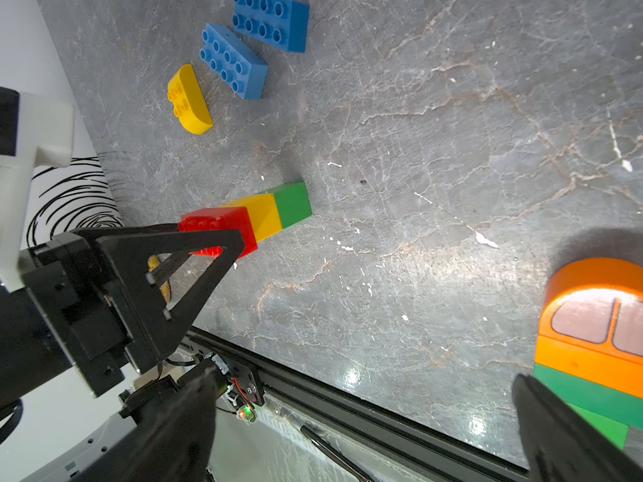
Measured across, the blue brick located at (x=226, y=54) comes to 3.6 cm.
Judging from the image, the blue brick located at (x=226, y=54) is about 7.0 cm long.
